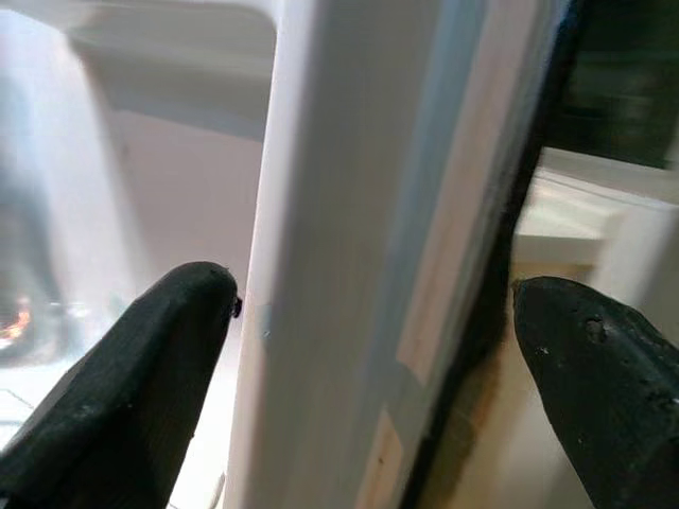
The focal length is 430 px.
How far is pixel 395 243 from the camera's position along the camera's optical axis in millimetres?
123

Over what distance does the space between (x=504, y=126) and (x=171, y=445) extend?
0.111 meters

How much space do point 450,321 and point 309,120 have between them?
82mm

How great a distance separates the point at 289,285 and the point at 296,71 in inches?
2.01

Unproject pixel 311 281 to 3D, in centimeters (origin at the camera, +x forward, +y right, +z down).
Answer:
(11.4, -0.8, 0.8)

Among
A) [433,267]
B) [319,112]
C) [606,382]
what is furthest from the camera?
[433,267]

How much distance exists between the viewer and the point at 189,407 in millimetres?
80

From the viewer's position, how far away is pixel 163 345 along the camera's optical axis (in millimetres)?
67

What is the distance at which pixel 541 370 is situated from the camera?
0.090 m

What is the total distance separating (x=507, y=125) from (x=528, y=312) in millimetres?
55

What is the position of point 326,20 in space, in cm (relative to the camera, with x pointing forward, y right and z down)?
(8.7, -0.3, -4.7)

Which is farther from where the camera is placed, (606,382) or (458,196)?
(458,196)

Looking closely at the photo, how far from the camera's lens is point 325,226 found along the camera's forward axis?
10.9cm

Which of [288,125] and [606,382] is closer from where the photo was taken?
[606,382]

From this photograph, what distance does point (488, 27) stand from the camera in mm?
105

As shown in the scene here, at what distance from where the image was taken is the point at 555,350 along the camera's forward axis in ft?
0.277

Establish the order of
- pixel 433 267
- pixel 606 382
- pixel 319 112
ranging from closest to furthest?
pixel 606 382 → pixel 319 112 → pixel 433 267

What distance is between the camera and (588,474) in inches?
2.94

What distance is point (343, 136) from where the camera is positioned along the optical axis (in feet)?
0.327

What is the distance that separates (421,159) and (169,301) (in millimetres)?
73

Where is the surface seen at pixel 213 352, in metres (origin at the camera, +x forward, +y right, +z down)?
(0.092, -0.027, 0.022)

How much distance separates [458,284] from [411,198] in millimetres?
36

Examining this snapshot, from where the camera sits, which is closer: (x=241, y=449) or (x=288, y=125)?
(x=288, y=125)
